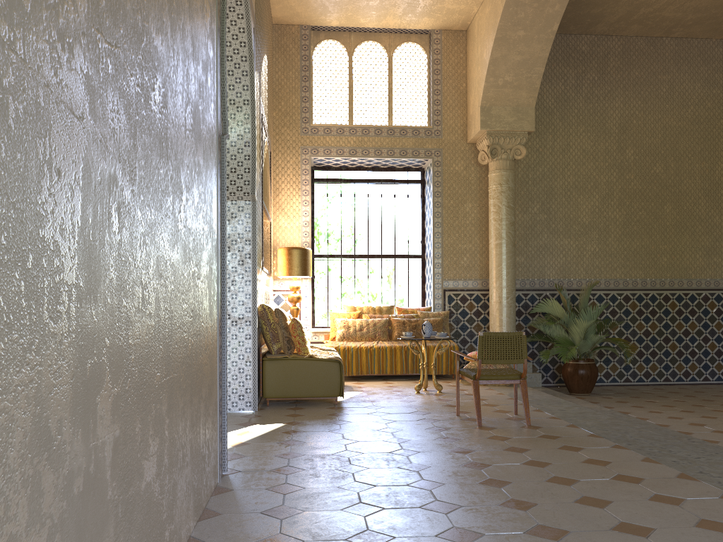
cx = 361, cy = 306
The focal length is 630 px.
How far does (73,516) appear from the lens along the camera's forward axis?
2.10 metres

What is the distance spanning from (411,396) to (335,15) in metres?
8.69

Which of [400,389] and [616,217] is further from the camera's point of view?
[616,217]

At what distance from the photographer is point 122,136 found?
2679 millimetres

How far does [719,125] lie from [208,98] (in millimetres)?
14366

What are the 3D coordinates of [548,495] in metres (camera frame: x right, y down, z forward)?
(1.51, 1.53, 5.03)

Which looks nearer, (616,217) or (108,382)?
(108,382)

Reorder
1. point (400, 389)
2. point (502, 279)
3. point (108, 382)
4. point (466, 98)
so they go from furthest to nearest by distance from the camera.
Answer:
1. point (466, 98)
2. point (502, 279)
3. point (400, 389)
4. point (108, 382)

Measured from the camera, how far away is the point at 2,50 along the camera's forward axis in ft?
5.34

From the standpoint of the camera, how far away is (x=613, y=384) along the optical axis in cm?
1484

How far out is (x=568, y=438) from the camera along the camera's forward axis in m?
7.22

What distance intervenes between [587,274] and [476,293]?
2.73 m

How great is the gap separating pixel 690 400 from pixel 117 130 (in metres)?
12.8

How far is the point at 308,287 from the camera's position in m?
14.2

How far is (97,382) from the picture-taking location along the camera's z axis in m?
2.34

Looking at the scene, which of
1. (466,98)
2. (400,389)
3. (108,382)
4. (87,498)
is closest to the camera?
(87,498)

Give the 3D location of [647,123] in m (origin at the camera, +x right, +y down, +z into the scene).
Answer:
(6.83, -4.35, 14.95)

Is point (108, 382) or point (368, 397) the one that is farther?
point (368, 397)

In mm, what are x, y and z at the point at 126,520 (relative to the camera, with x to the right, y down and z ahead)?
(-1020, 933, 2717)

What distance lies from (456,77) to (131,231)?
43.1 feet

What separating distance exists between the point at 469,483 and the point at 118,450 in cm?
355

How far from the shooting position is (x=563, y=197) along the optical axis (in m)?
14.8

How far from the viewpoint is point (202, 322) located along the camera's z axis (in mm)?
4673
